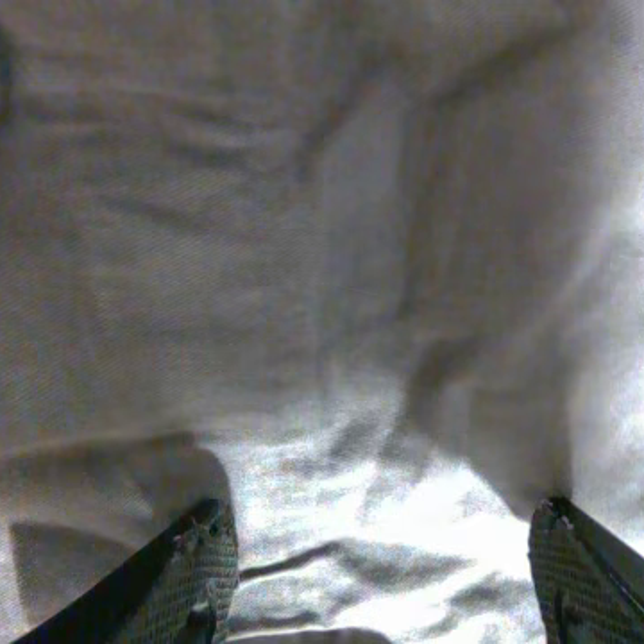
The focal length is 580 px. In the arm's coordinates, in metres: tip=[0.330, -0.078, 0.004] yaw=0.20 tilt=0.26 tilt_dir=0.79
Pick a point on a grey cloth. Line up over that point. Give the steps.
Grey cloth: pixel (367, 265)
Where the gripper would land: (369, 495)
Error right in the picture ≈ 0.001 m
Error up in the picture ≈ 0.041 m
Picture right, in the arm's axes = (cos(yaw), sin(yaw)) = (cos(0.20), sin(0.20)) = (0.980, 0.199)
Picture up, in the arm's axes = (-sin(yaw), cos(yaw)) = (-0.199, 0.980)
Move = error right · picture right + error up · picture up = 0.001 · (0.980, 0.199) + 0.041 · (-0.199, 0.980) = (-0.007, 0.040) m
Target = tip + move = (0.330, -0.078) + (-0.007, 0.040) = (0.323, -0.038) m
Distance to move = √((-0.007)² + 0.040²) = 0.041 m
Lined up to begin with (within 0.02 m)? 0.041 ≥ 0.02, so no
